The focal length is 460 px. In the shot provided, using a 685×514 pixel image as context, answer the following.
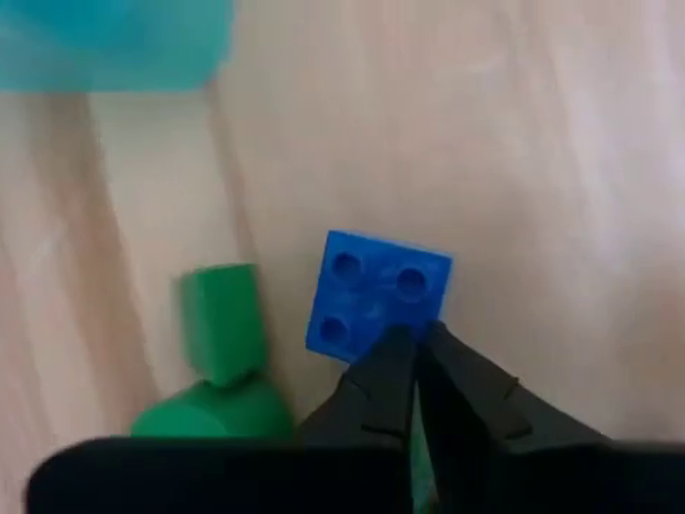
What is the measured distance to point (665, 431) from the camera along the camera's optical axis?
0.356 feet

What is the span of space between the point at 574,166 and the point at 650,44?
0.032 metres

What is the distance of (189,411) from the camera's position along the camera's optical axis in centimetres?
11.2

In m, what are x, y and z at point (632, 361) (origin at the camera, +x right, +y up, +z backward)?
(0.072, -0.026, -0.109)

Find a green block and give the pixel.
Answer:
(219,336)

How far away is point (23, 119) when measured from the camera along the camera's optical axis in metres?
0.148

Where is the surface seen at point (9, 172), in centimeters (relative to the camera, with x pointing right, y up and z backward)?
(-10.4, 2.7, -15.1)

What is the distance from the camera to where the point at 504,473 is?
0.055 metres

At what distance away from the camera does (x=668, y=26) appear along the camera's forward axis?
10.2 cm

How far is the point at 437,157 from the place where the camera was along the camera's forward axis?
118mm

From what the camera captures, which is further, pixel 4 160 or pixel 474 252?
pixel 4 160

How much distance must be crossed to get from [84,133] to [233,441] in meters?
0.136

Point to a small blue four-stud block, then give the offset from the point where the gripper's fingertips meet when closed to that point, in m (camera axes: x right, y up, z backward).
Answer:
(376, 291), offset (-0.010, 0.011, 0.002)

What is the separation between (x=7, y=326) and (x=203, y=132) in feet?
0.309

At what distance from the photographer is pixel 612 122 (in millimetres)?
106

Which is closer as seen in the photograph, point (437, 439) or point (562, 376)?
point (437, 439)

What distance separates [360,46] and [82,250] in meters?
0.103

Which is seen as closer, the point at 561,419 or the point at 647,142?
the point at 561,419

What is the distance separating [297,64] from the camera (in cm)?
12.4
